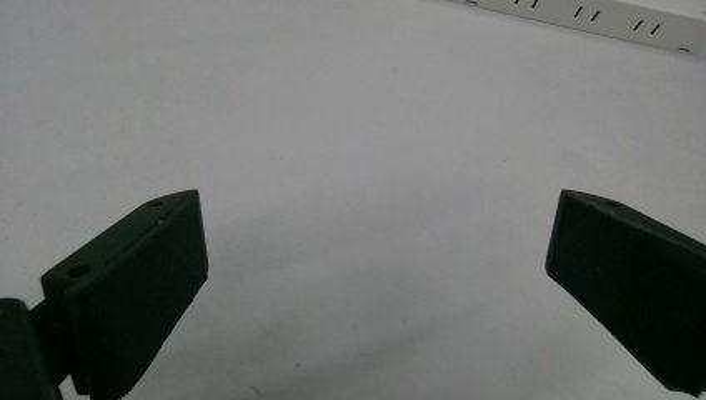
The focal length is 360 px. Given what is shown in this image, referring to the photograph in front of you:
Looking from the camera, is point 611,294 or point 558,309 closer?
point 611,294

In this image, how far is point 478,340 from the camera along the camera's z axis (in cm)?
12.7

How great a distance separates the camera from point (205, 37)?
198 millimetres

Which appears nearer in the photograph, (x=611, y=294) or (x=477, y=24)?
(x=611, y=294)

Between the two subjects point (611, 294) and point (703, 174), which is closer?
point (611, 294)

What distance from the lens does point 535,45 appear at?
0.801 ft

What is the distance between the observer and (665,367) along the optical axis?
0.067m

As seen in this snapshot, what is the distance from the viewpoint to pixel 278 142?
0.537 ft

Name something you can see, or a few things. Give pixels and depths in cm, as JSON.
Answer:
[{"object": "power strip", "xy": [600, 17], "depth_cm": 25.9}]

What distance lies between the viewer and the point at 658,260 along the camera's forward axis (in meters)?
0.067

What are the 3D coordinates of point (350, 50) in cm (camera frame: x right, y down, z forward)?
(-0.2, -8.7, 21.0)

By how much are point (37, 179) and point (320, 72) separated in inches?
5.23

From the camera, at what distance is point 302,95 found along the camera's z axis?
183mm

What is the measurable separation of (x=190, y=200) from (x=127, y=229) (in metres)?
0.015

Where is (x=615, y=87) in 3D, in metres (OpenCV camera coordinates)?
(0.168, -0.073, 0.230)

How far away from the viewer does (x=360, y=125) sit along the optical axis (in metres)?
0.177

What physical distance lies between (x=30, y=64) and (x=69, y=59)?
0.050 feet
